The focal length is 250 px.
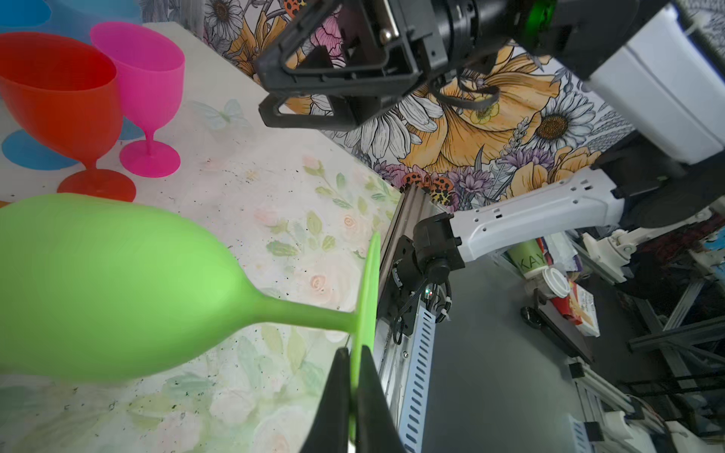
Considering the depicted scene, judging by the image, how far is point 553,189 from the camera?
34.5cm

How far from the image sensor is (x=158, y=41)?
316 mm

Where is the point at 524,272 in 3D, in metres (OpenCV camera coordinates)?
(0.482, 0.143, 0.716)

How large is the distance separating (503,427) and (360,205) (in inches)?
17.77

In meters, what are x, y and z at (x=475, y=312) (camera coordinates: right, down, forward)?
(0.267, 0.191, 0.554)

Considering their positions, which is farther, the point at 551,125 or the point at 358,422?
the point at 551,125

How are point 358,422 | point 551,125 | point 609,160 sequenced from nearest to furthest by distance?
point 358,422, point 609,160, point 551,125

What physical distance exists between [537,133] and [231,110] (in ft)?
2.207

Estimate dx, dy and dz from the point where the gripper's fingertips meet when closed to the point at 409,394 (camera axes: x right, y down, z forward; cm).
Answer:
(8.6, 19.7, 28.8)

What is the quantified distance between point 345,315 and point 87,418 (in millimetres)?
297

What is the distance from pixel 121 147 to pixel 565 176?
869 mm

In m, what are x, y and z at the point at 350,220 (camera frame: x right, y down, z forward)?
(-0.006, 0.004, 0.531)

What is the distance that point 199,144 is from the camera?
45.9cm

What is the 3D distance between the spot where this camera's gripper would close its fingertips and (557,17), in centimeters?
23.9

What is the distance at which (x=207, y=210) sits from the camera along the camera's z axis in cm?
39.5

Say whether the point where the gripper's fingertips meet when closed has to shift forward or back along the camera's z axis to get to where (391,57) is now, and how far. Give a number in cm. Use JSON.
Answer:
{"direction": "forward", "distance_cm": 4.2}

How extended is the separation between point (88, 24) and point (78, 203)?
12.76 inches

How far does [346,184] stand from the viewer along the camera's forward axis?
591 millimetres

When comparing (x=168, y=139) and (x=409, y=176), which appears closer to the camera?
(x=168, y=139)

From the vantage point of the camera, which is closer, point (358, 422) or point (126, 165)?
point (358, 422)

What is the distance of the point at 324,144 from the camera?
638mm

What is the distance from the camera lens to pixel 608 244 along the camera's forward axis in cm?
103.8

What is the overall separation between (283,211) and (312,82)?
350 millimetres

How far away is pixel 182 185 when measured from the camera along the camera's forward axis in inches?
15.69

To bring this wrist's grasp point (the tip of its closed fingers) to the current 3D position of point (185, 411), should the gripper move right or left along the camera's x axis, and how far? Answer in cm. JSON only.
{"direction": "left", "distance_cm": 17.1}

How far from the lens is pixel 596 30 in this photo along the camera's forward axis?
174mm

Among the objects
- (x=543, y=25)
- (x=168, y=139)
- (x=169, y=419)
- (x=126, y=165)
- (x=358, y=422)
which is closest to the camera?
(x=358, y=422)
